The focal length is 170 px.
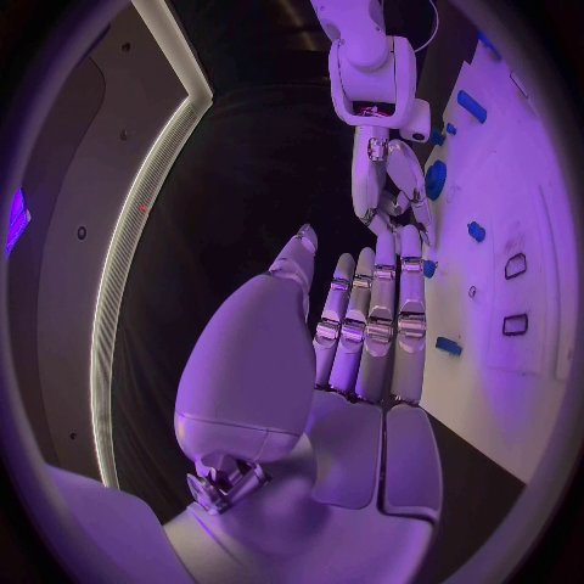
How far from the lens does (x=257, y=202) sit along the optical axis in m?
0.639

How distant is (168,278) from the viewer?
0.706 metres

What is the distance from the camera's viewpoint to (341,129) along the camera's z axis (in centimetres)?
60.3

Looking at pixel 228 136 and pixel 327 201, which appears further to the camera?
pixel 228 136

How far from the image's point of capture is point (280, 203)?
0.613m

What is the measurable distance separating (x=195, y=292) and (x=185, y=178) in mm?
667

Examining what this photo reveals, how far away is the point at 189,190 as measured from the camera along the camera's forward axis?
2.567ft

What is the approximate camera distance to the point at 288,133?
2.170 feet

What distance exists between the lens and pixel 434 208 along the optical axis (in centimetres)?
21.2

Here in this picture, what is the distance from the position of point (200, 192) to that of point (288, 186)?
1.695ft

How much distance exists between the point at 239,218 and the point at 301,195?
270mm

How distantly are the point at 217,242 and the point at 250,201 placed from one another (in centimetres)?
20.1

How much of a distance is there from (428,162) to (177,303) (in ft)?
3.273

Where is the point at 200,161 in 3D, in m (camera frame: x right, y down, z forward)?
(-0.600, -0.662, 0.811)

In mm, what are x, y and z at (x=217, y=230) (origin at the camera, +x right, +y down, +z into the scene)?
(-349, -221, 669)

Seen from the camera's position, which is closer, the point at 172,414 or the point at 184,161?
the point at 172,414

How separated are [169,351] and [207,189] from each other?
683 millimetres

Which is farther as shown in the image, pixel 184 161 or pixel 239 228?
pixel 184 161

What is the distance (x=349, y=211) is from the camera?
1.811 feet

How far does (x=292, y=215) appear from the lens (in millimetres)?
594

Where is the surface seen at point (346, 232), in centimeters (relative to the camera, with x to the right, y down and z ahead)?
(17.5, -16.5, 54.4)
